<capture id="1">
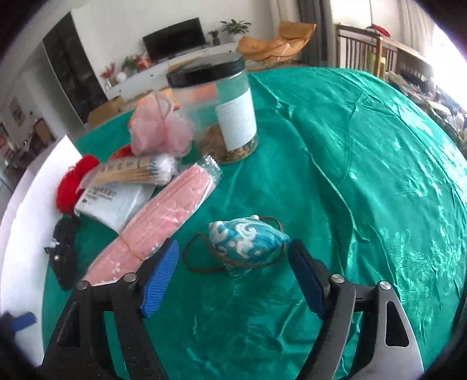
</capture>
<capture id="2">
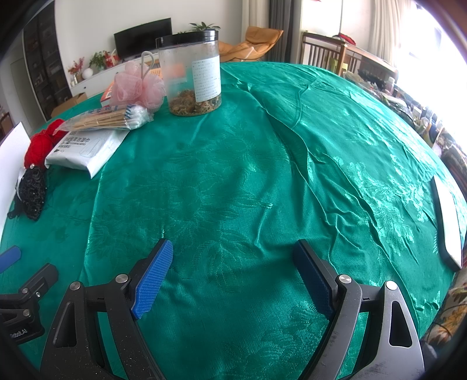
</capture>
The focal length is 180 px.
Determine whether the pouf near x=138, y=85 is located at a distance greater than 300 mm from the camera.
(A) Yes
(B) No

B

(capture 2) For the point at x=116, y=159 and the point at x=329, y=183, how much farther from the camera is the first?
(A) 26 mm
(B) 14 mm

A

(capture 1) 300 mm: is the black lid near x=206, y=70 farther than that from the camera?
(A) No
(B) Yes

A

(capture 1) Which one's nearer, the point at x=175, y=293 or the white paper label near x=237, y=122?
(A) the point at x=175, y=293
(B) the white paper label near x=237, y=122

A

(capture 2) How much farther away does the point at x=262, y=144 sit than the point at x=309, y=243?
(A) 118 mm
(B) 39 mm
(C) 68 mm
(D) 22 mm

C

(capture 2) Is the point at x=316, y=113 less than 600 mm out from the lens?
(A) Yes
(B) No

A

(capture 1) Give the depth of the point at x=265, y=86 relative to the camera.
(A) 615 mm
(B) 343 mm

B

